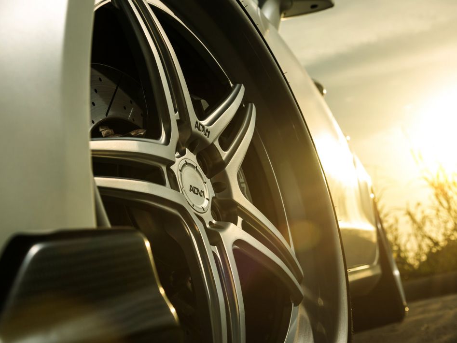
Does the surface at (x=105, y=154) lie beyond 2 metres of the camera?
No.

